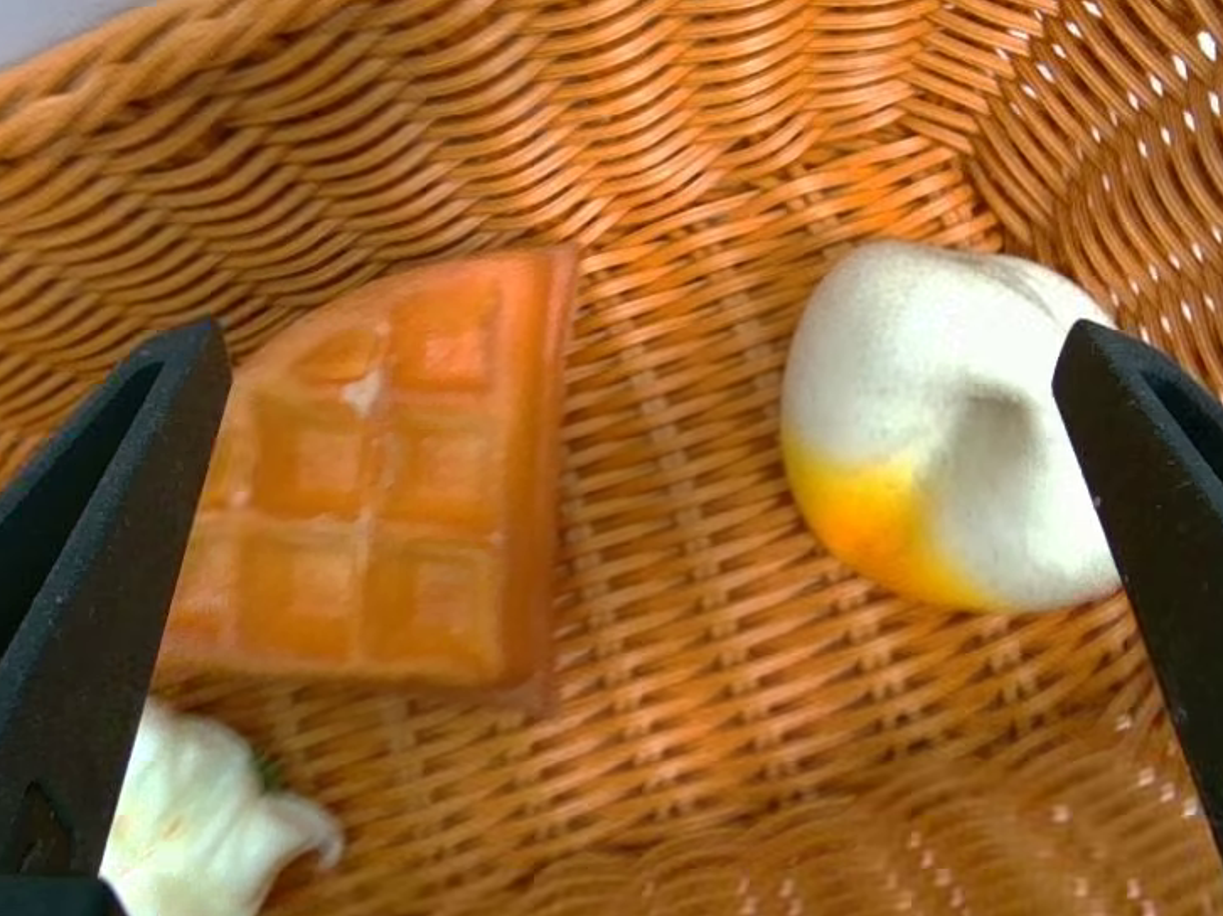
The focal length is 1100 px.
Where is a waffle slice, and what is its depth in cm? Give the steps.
Position in the image: (364, 482)
Edges: (356, 682), (402, 274)
Span in the image = √((402 - 356)² + (682 - 274)²) = 411 px
Actual span ≈ 7.3 cm
Depth = focal length · actual span / span in the image = 1100 · 7.3 / 411 = 19.5 cm
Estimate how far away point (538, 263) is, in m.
0.20
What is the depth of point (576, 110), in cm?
20.1
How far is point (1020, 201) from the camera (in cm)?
21.0
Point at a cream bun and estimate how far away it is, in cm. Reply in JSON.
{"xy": [937, 431], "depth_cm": 18.7}
